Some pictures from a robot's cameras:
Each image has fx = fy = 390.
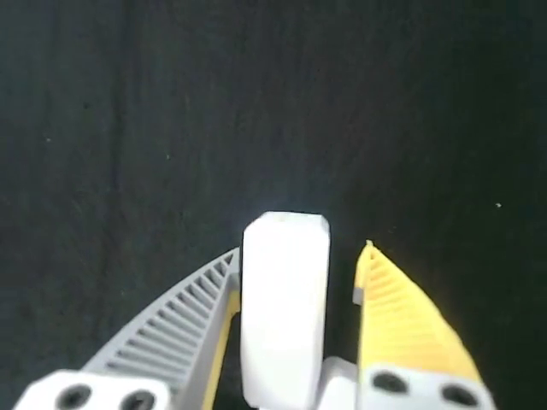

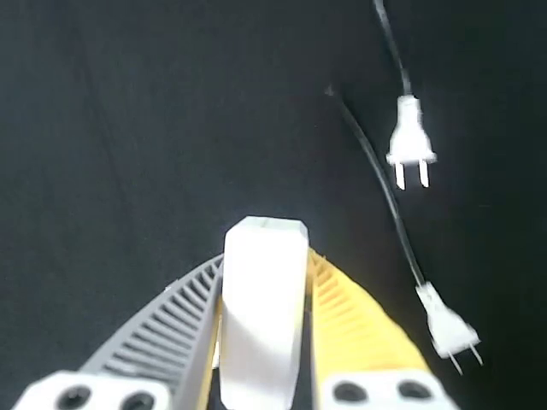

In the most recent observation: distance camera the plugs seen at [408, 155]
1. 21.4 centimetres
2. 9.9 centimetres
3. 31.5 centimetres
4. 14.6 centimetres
1.
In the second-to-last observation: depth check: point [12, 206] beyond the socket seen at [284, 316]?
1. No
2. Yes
2.
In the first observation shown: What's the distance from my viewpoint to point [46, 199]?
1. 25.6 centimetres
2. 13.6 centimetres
2.
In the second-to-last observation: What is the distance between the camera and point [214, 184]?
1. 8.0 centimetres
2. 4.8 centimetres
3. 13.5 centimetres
3.
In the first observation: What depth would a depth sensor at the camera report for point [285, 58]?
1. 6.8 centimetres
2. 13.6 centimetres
2.
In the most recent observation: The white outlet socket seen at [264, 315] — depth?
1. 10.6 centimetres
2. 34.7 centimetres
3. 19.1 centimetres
1.
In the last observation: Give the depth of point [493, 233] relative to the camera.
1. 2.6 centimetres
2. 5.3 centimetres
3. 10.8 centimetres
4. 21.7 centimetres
4.
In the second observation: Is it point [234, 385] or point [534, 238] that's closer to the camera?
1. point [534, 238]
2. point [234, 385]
2.
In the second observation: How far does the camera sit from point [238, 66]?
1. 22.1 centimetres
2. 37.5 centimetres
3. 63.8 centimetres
1.
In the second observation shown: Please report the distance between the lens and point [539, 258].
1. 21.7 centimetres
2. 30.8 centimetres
1.
